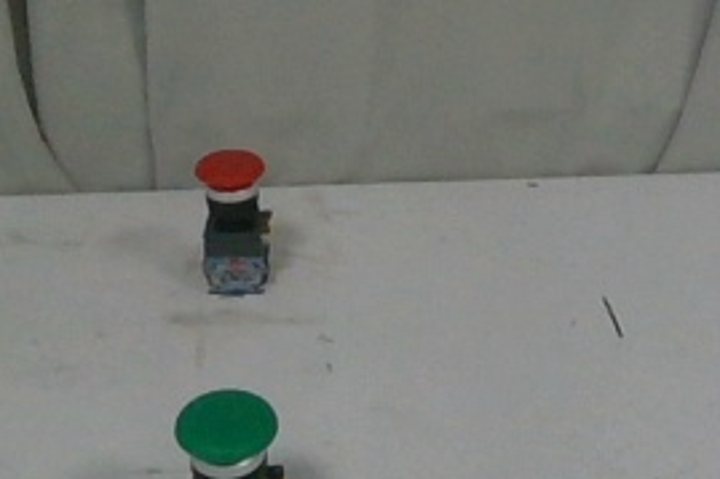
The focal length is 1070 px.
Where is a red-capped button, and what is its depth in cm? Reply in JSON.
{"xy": [226, 169], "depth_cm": 57.5}
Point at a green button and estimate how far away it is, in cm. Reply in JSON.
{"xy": [226, 424], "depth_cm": 39.3}
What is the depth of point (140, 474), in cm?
48.0
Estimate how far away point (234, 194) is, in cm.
56.9
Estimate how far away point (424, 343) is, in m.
0.559
